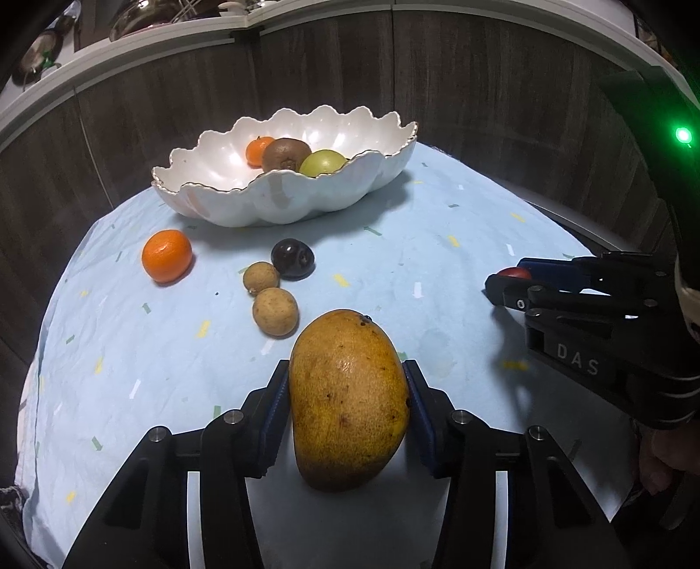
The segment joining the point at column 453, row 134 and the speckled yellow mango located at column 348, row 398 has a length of 48.2 centimeters.
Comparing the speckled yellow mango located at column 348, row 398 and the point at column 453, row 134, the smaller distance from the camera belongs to the speckled yellow mango located at column 348, row 398.
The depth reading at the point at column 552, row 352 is 7.1 centimeters.
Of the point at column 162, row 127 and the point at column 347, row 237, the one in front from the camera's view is the point at column 347, row 237.
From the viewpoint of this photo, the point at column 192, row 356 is 13.8 centimeters away.
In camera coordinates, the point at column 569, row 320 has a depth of 7.4 centimeters.
